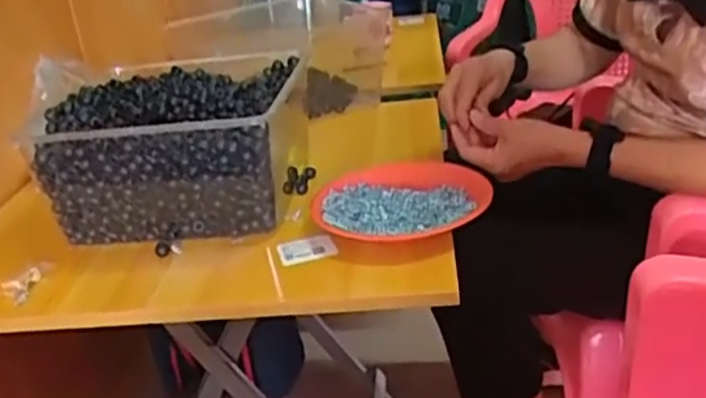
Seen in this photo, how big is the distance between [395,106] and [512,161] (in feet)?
1.24

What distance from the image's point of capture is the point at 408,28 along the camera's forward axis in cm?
190.0

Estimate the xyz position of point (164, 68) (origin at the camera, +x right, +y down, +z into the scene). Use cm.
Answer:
(-25.1, -17.4, 100.9)

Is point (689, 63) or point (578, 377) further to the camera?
point (578, 377)

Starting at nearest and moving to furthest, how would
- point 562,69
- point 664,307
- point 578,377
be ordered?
1. point 664,307
2. point 578,377
3. point 562,69

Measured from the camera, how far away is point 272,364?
52.24 inches

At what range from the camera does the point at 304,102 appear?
47.07 inches

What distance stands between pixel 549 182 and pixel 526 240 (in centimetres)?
7.7

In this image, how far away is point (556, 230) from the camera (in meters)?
0.89

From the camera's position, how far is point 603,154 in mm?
855

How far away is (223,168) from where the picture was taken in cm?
79.3

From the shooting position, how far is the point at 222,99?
951 mm

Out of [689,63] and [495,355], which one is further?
[495,355]

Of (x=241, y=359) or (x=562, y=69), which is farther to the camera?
(x=241, y=359)

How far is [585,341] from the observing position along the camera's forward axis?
3.188 feet

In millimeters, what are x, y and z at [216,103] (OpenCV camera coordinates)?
(-171, -119, 950)

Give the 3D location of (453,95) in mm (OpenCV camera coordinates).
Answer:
(127, -129, 955)

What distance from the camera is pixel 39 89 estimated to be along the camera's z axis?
3.622 feet

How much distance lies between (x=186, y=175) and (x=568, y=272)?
0.46 m

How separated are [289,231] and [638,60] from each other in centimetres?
48.4

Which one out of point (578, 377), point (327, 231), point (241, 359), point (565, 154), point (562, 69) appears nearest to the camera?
point (327, 231)

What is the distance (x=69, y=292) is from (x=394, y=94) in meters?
0.70

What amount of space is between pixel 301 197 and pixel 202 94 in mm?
189
